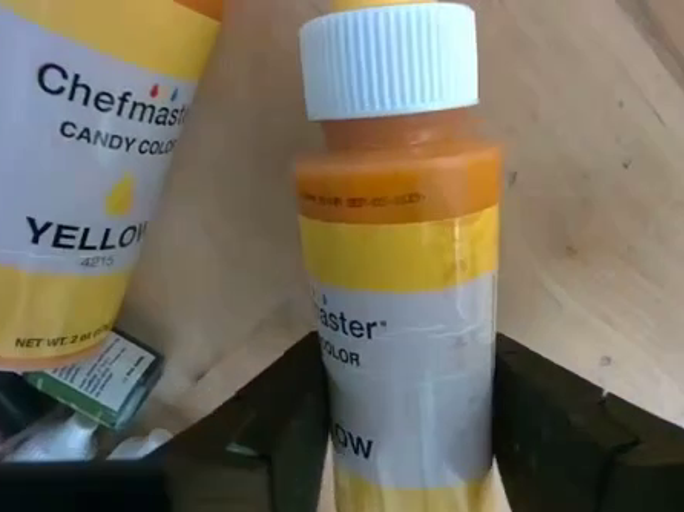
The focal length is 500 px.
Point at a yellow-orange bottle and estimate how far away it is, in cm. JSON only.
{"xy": [397, 192], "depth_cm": 7.2}
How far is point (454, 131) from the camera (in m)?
0.08
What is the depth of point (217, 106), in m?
0.10
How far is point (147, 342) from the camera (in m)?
0.12
